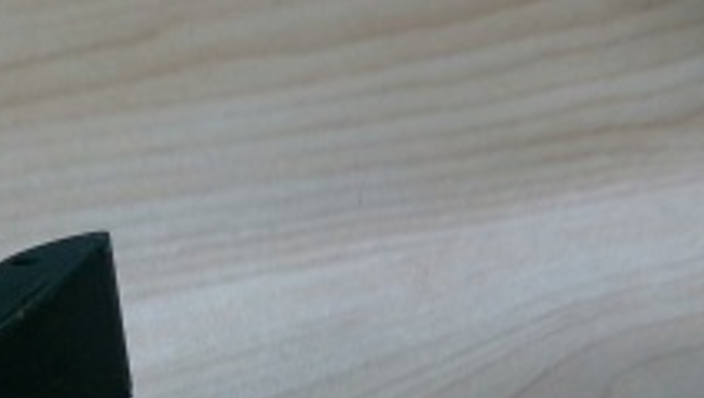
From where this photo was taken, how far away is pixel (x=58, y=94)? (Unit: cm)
27.1

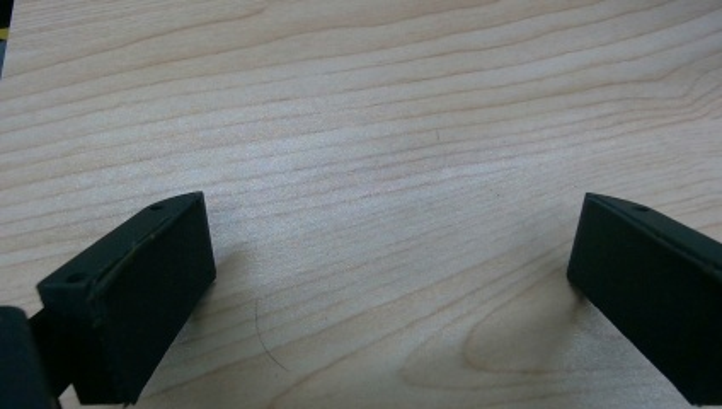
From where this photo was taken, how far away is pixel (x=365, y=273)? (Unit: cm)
9.5

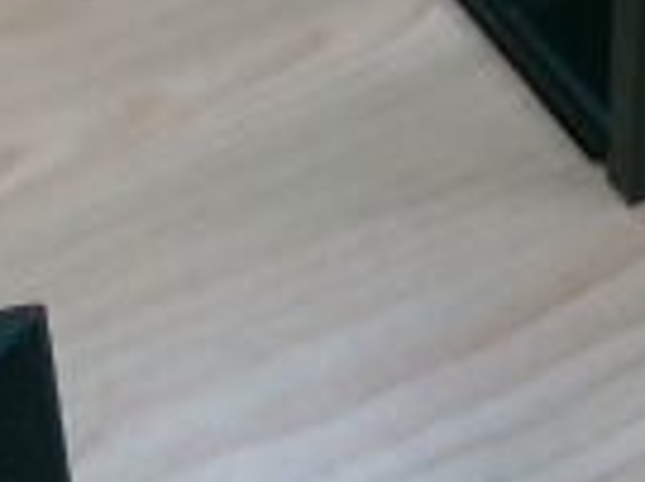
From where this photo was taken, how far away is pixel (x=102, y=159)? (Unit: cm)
26.4

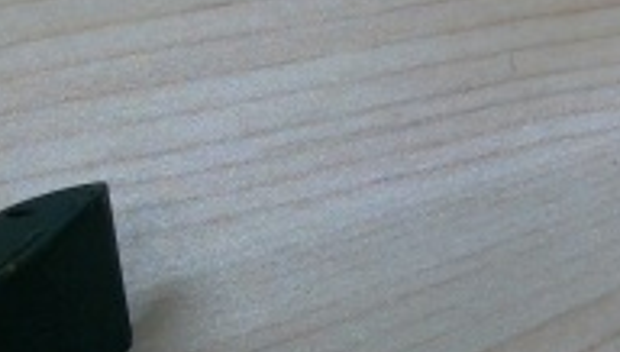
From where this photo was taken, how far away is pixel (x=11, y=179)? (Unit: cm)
11.0

